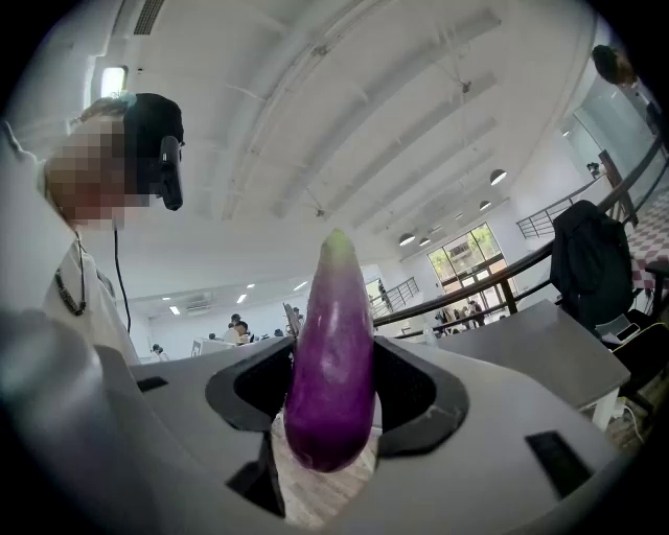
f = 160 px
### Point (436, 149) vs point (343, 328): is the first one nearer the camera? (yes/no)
no

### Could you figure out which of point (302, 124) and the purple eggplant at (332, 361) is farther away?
point (302, 124)

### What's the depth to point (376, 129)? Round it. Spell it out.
two hundred thirty-three centimetres

